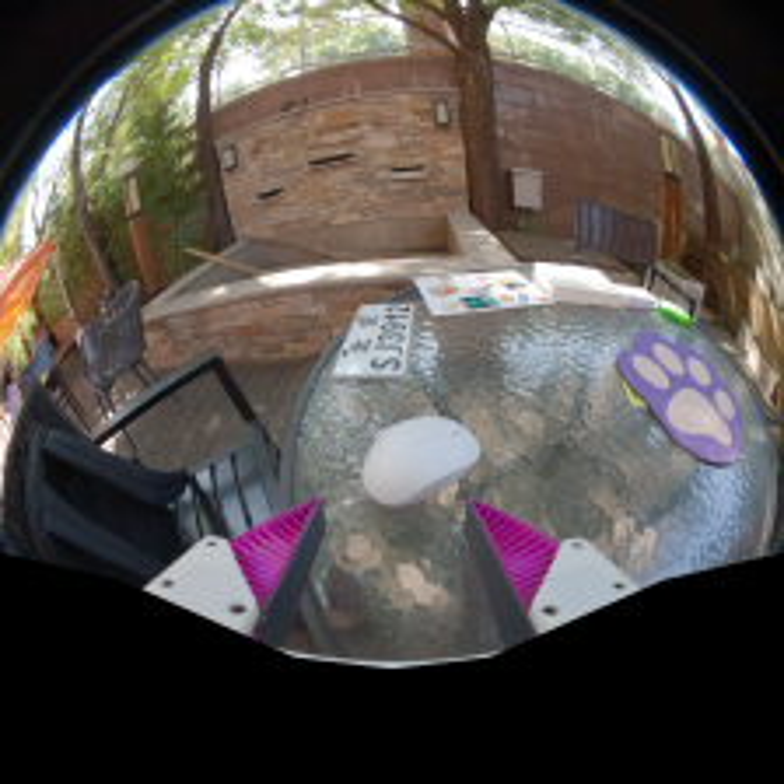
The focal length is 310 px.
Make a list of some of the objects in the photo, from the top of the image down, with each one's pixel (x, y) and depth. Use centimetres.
1. wall lamp: [229, 155], 216.2 cm
2. gray electrical box: [526, 187], 238.6 cm
3. open magazine: [498, 288], 48.8 cm
4. white license plate: [376, 344], 38.7 cm
5. white computer mouse: [407, 463], 21.2 cm

